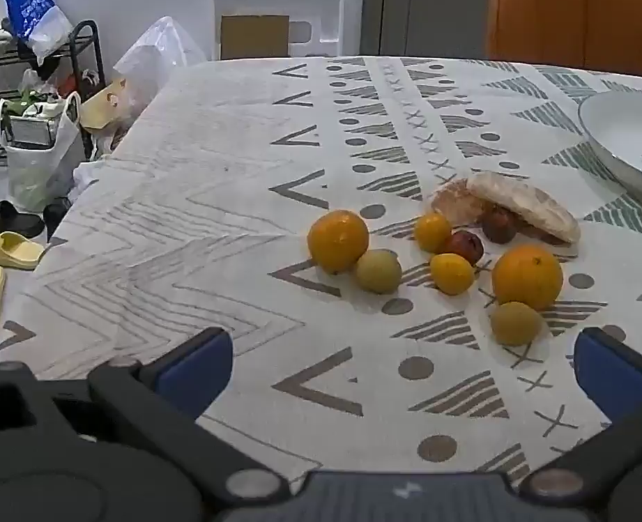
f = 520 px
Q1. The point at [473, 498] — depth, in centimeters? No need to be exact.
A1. 6 cm

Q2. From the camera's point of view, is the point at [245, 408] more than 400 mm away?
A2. no

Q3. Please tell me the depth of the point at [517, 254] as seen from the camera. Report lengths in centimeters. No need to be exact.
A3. 29 cm

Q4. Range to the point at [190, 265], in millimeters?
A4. 327 mm

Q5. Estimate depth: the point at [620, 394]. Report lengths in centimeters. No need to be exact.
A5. 10 cm

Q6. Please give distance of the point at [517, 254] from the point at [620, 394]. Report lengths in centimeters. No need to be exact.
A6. 19 cm

